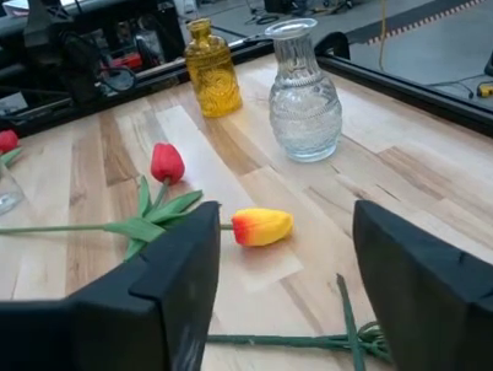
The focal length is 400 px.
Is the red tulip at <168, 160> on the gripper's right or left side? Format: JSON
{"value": "left"}

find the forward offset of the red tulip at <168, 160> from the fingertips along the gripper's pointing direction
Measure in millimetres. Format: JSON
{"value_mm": 287}

